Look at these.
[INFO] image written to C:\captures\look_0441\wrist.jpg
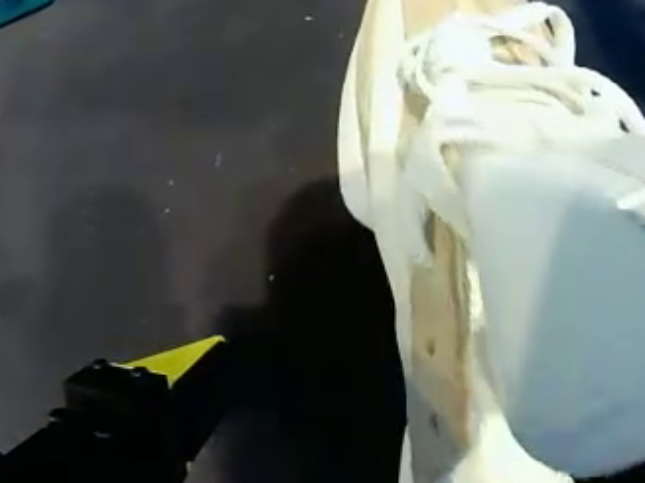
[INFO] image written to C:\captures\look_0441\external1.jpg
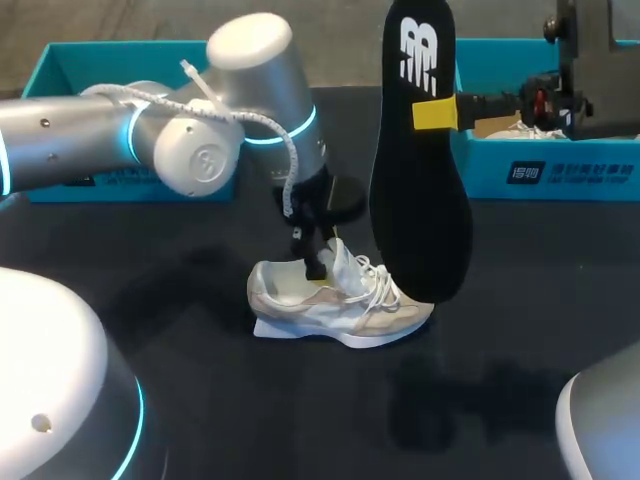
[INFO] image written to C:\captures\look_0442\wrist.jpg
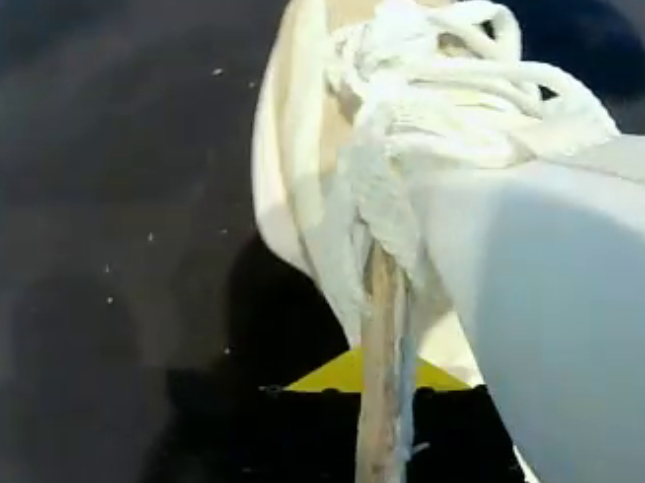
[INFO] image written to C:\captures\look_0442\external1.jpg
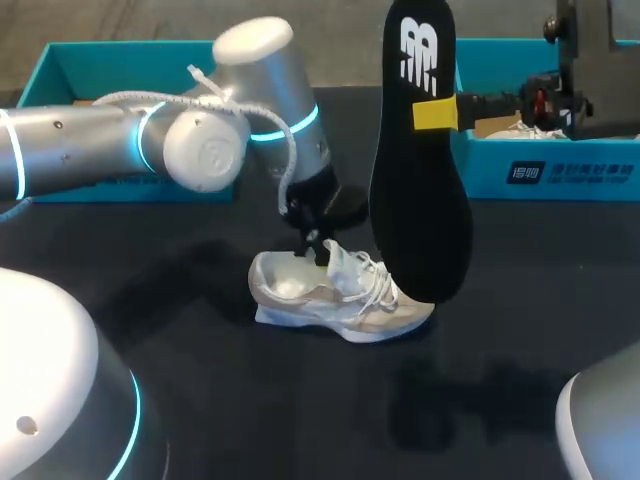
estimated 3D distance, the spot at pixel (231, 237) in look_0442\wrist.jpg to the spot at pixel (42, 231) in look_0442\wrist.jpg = 10.8 centimeters
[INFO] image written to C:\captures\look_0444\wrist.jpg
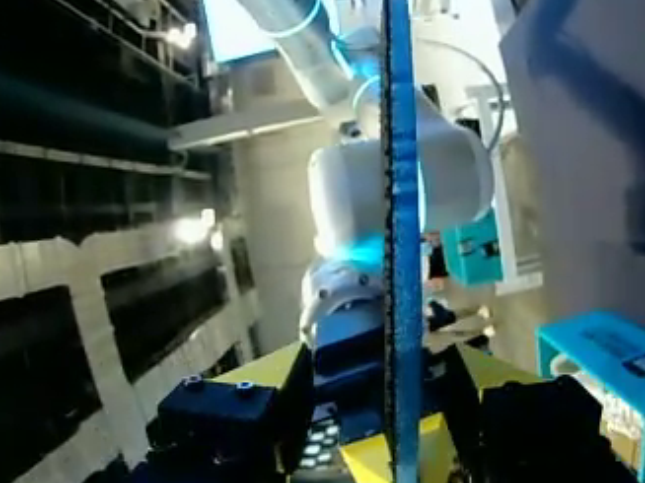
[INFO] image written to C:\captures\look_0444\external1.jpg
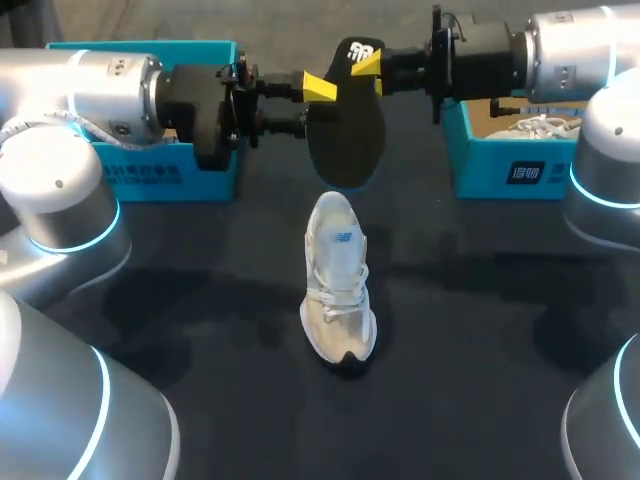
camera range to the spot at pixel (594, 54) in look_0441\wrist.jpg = 18.7 centimeters
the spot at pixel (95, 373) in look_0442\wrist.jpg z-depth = 16.9 centimeters
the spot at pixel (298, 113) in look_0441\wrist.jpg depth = 19.5 centimeters
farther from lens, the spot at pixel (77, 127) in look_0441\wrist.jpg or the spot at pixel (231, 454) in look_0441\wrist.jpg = the spot at pixel (77, 127) in look_0441\wrist.jpg
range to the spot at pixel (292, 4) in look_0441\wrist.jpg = 20.4 centimeters
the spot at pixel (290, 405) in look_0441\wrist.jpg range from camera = 17.9 centimeters
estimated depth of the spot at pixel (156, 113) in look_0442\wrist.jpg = 19.5 centimeters
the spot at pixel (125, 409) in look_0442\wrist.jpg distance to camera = 16.6 centimeters
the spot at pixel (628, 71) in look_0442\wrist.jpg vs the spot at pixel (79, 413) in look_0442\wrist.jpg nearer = the spot at pixel (79, 413) in look_0442\wrist.jpg
